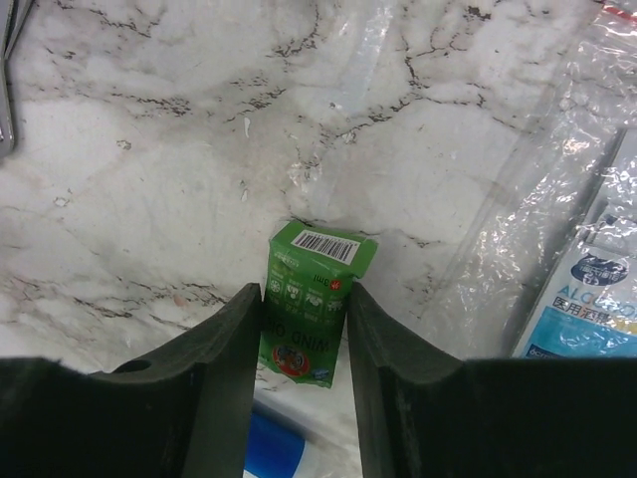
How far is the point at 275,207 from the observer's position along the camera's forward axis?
0.479 ft

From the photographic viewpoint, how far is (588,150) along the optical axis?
11.8 cm

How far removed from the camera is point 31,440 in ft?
0.102

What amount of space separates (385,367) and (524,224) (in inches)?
3.38

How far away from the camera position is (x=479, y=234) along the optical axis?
134 millimetres

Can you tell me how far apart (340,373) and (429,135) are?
0.103 meters

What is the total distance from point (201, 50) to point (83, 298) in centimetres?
12.8

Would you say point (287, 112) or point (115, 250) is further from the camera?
point (115, 250)

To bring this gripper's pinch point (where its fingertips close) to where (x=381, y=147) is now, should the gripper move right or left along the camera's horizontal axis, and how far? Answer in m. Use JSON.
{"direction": "right", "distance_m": 0.026}

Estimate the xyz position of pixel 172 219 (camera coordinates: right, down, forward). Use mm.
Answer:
(-60, -9, 157)

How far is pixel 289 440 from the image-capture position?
17.3 cm

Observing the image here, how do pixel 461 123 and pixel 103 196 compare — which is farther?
pixel 103 196

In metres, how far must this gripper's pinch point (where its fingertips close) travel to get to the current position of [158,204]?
0.069

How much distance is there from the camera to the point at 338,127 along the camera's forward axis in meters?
0.131

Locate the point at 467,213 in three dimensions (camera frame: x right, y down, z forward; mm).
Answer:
(50, -9, 132)

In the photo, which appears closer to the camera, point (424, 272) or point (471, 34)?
point (471, 34)

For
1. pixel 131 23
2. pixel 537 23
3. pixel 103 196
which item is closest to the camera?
pixel 537 23

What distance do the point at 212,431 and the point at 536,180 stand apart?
117mm

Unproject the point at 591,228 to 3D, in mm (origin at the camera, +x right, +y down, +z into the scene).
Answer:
(86, -4, 122)

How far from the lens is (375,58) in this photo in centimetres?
12.1

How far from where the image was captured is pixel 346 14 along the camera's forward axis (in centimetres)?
11.8

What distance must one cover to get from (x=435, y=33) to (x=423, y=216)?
0.057m

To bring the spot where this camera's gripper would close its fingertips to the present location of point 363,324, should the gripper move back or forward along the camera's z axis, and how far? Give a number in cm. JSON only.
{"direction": "back", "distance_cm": 4.6}

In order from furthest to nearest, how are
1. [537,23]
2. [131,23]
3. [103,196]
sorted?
[103,196] > [131,23] > [537,23]

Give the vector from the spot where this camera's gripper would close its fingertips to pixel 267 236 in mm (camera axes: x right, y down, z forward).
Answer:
(-15, -21, 2)

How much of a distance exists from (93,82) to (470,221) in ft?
0.476

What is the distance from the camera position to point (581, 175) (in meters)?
0.120
